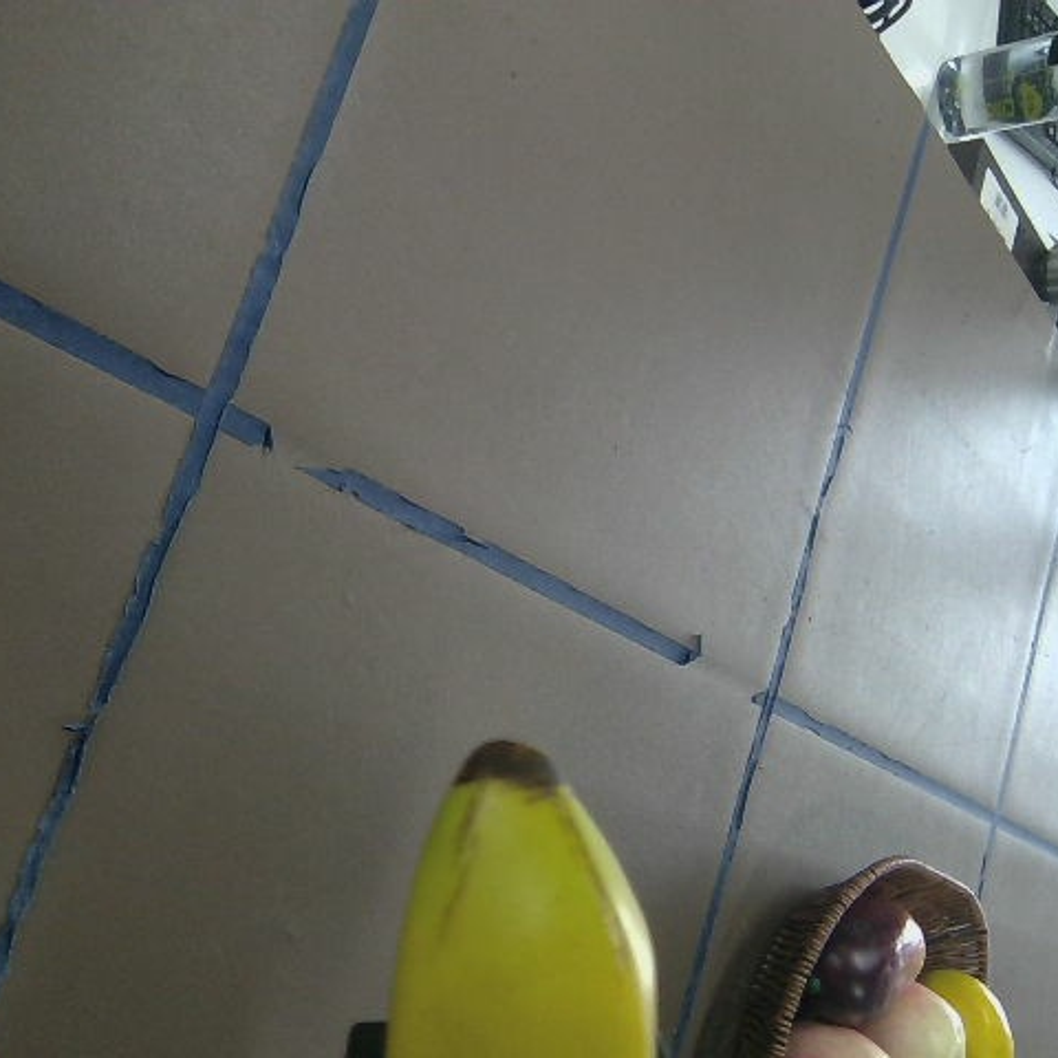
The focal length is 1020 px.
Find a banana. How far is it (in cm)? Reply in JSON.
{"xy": [527, 946], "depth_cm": 13.5}
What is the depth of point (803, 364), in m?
0.59
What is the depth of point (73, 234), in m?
0.31
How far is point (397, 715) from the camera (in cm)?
41.0
